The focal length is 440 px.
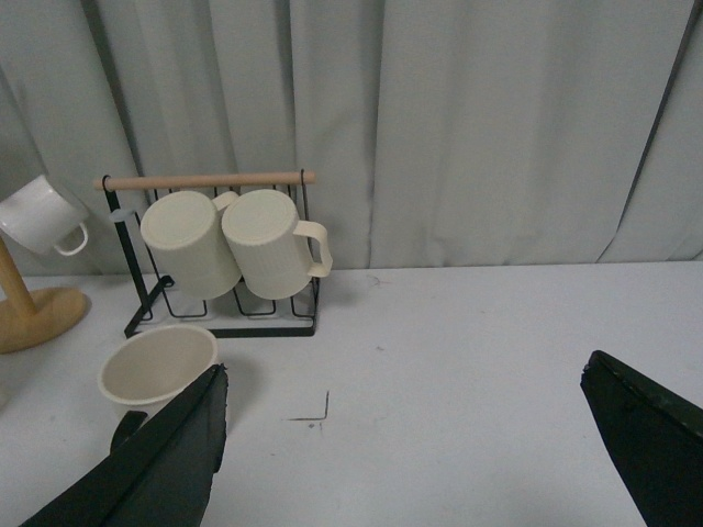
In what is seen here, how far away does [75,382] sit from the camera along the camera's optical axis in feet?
1.51

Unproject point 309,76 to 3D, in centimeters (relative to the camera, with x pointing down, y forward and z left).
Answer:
(-20.6, 46.6, 4.6)

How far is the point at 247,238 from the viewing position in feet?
1.36

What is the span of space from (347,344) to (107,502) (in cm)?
44.0

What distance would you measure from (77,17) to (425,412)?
1.731 feet

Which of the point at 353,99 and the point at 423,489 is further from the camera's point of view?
the point at 353,99

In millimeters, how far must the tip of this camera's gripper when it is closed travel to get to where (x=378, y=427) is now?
324

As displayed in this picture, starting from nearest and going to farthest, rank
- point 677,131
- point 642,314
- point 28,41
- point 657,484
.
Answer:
1. point 657,484
2. point 28,41
3. point 677,131
4. point 642,314

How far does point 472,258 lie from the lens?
630 mm

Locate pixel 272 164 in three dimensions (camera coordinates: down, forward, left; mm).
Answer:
(-126, 525, 95)

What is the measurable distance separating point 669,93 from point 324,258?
42.4 centimetres

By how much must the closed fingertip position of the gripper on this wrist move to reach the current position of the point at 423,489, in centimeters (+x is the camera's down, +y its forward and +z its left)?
(15.3, 24.6, -4.9)

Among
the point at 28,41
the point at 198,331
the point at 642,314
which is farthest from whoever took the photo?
the point at 642,314

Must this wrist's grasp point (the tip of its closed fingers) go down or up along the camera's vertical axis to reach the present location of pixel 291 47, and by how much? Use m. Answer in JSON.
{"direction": "up", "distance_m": 0.250}

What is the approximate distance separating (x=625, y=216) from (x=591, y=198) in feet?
0.21

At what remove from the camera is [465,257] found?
2.069ft

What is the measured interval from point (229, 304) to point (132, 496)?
0.50 meters

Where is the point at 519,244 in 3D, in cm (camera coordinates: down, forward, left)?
(-3.4, 61.2, -23.4)

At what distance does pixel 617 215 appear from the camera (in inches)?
22.50

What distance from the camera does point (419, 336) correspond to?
50.9cm

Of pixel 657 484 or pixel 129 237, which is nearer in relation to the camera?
pixel 657 484

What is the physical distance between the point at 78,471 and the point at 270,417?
6.52 inches

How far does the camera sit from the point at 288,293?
18.94 inches

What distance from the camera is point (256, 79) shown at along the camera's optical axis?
0.47 meters

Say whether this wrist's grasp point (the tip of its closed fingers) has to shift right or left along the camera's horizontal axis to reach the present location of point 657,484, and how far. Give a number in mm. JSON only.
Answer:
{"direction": "right", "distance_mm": 46}

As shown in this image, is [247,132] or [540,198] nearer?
[247,132]

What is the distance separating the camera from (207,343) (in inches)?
15.12
